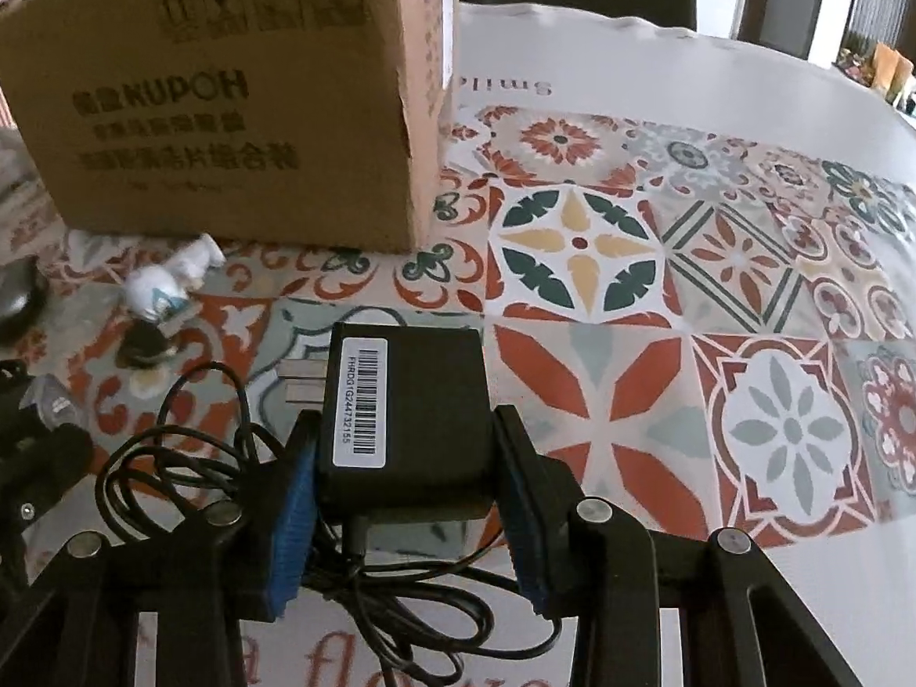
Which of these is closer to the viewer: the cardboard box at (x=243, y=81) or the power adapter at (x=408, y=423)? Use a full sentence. Of the cardboard box at (x=243, y=81) and the power adapter at (x=408, y=423), the camera is closer to the power adapter.
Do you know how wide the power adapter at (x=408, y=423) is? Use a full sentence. Side to side, the width of the power adapter at (x=408, y=423) is about 3.9 cm.
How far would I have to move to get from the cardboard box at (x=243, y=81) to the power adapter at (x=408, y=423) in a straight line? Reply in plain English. Straight-line distance, the cardboard box at (x=243, y=81) to the power adapter at (x=408, y=423): 13.7 cm.
